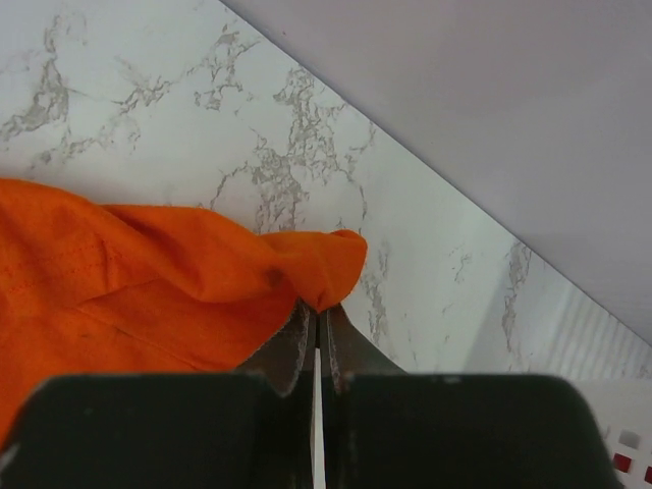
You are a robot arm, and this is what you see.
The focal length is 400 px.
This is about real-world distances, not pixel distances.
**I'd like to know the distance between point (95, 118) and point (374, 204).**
5.3 inches

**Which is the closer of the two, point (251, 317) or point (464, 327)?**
Point (251, 317)

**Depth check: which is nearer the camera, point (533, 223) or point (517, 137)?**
Point (517, 137)

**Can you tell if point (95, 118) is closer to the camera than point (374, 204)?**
Yes

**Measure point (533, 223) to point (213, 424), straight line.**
9.4 inches

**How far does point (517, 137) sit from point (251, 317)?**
5.7 inches

